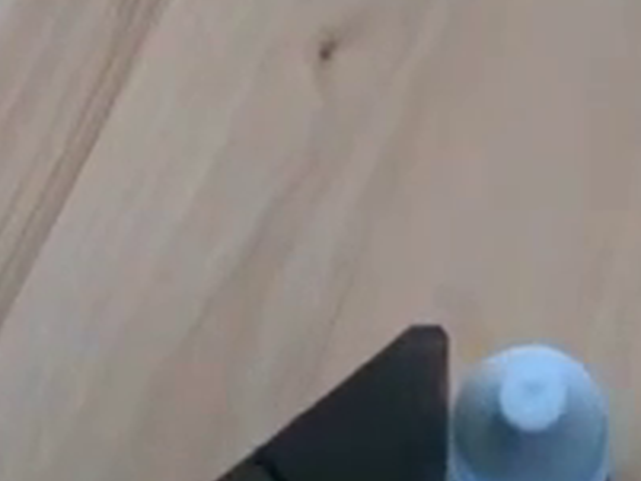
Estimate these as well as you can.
Could you estimate how far the spot at pixel (540, 272) is from the camera, in m?
Roughly 0.142 meters.
Under 0.3 meters from the camera, the spot at pixel (243, 332)?
Yes.
which one is more distant the spot at pixel (113, 68) or the spot at pixel (639, 323)
The spot at pixel (113, 68).
Roughly how far is the spot at pixel (499, 253) from the spot at pixel (639, 323) in the actual scene, in m?
Roughly 0.022 meters.
I want to know how far the spot at pixel (569, 17) is from the spot at pixel (349, 179). In m, please.
Roughly 0.043 meters.
How far away does the spot at pixel (349, 179) sit from the point where this was shot, in m?
Roughly 0.154 meters.
From the spot at pixel (540, 272), how far is the spot at pixel (113, 68), in m?
Roughly 0.076 meters.
What's the camera's distance to the spot at pixel (569, 17), in m?
Roughly 0.156 meters.
